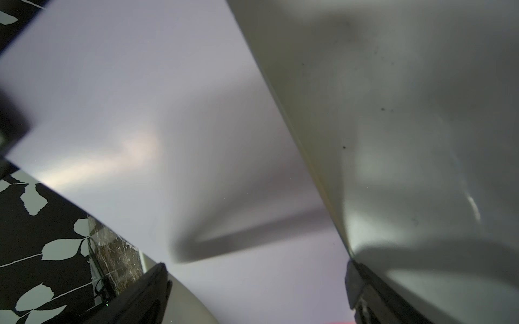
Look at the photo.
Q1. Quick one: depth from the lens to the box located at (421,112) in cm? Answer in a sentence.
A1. Relative to the camera, the box located at (421,112) sits at a depth of 7.4 cm.

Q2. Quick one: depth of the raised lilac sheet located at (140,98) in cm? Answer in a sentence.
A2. Relative to the camera, the raised lilac sheet located at (140,98) sits at a depth of 6.5 cm.

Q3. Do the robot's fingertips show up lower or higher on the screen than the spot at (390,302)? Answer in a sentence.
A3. The robot's fingertips are higher in the camera image.

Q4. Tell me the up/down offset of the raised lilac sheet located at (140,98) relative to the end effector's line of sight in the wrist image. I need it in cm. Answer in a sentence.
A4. In the gripper's own frame, the raised lilac sheet located at (140,98)'s up/down displacement from the approach line is 7.9 cm up.

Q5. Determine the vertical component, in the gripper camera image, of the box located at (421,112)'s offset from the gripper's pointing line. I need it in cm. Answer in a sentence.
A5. The vertical component of the box located at (421,112)'s offset from the gripper axis, in the wrist image, is 7.3 cm up.

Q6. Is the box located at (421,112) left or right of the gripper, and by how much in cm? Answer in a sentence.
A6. The lateral shift required before the jaws line up with the box located at (421,112) is 6.6 cm to the right.

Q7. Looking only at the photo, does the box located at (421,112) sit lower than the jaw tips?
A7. No.

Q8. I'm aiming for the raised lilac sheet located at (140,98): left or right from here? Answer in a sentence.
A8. In this image, the raised lilac sheet located at (140,98) sits on the gripper's left.

